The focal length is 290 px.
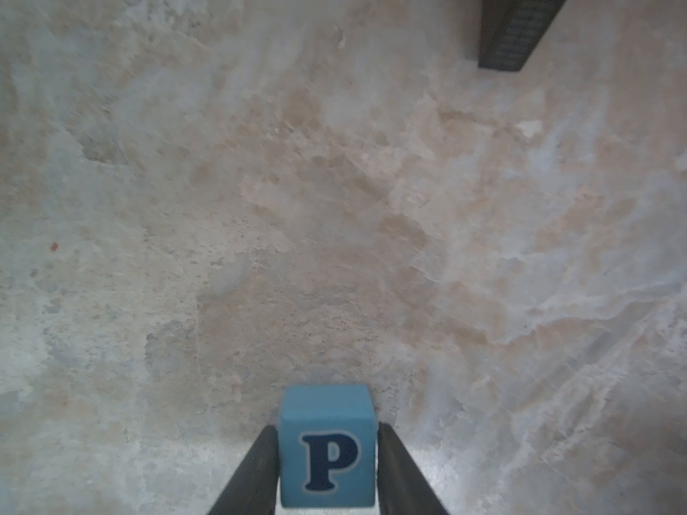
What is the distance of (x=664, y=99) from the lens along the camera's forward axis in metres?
0.09

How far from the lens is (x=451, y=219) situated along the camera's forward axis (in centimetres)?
9.2

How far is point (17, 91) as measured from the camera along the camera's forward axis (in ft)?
0.27

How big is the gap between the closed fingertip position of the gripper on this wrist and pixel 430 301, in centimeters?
5.2

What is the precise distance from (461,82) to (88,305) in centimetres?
13.2

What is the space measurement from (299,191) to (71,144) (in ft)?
0.23

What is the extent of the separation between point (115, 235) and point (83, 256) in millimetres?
12

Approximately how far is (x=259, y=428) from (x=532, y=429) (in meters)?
0.09

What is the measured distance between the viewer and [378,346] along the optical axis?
94 mm

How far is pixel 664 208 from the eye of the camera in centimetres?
9.5

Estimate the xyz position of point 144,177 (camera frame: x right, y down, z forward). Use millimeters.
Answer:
(-61, -23, 86)

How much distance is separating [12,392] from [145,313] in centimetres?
5.3

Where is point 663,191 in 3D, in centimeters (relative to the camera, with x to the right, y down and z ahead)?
(9.9, -1.9, 9.5)

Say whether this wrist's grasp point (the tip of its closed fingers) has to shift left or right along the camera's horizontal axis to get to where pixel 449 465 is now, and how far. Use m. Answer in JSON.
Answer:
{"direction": "right", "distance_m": 0.041}

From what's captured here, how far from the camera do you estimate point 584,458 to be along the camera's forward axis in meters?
0.10

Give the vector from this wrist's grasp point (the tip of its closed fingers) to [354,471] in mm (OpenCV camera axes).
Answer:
(7, 2, -13)

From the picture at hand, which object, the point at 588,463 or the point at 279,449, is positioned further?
the point at 588,463

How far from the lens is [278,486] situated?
86 mm

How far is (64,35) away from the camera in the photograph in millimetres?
82

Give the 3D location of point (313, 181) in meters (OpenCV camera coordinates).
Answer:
(-0.010, -0.022, 0.089)

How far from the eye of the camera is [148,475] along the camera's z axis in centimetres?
9.3

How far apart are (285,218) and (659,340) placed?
128mm

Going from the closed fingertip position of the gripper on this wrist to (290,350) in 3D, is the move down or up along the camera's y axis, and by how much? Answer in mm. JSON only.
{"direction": "up", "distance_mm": 26}
